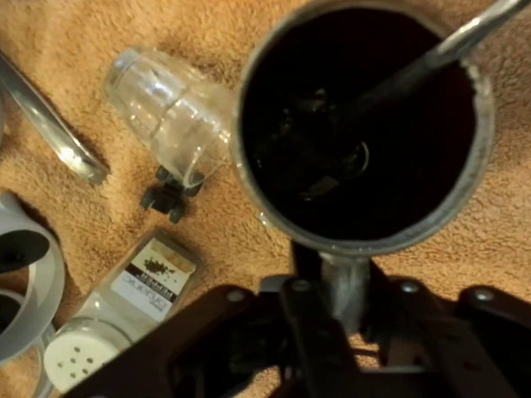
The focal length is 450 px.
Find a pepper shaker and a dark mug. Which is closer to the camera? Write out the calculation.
Pepper shaker: pixel (133, 301), depth: about 21.2 cm
Dark mug: pixel (483, 131), depth: about 12.2 cm
Compare the depths: 12.2 < 21.2
Closer to the camera: dark mug
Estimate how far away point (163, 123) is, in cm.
21.4
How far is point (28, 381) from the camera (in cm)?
33.8
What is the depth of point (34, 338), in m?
0.28
